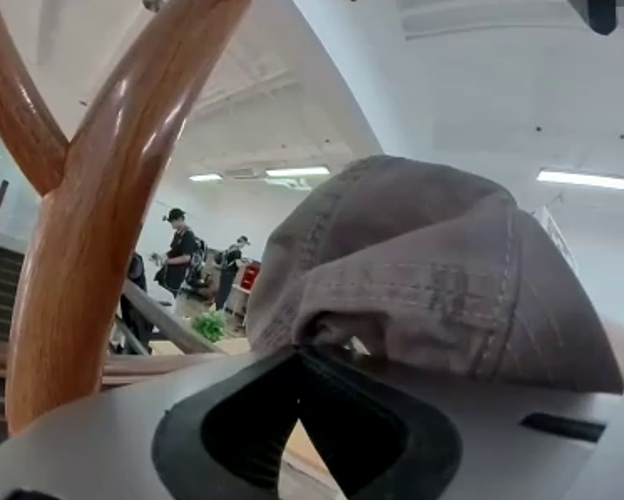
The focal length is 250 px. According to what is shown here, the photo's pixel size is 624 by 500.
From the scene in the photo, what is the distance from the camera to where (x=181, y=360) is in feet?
2.009

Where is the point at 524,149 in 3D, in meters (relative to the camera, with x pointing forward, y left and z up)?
(2.413, -2.605, 1.156)

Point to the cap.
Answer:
(437, 271)

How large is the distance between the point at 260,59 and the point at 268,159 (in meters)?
2.123

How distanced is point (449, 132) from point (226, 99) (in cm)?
299.2

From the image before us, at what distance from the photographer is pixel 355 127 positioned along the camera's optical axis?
1.230 metres

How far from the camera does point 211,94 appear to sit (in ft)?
9.951

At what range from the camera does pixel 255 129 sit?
3.711 meters

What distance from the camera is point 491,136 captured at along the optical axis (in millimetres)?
2455

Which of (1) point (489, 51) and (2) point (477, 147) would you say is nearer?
(1) point (489, 51)

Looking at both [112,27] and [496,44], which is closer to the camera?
[496,44]

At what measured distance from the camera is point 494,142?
253.3 cm

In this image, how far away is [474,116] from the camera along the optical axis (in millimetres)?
2282

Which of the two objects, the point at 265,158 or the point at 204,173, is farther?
the point at 204,173

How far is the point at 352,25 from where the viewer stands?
0.973 metres

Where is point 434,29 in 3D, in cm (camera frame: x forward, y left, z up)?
(146.0, -99.9, 172.3)

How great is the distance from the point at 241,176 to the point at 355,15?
12.436 ft

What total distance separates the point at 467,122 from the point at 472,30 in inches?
47.19
